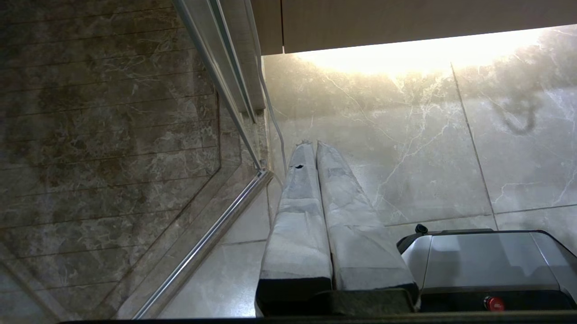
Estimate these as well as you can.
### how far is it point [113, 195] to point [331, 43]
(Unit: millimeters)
654

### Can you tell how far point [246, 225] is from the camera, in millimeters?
746

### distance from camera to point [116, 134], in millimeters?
807

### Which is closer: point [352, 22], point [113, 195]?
point [352, 22]

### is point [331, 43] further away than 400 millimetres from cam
Yes.

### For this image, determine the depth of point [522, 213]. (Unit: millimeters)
731

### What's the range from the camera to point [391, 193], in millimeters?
756

